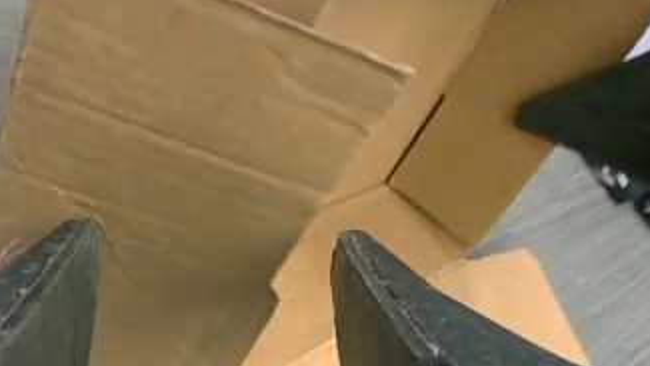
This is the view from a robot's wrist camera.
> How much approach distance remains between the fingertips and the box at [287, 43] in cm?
1.1
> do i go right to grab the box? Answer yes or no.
yes
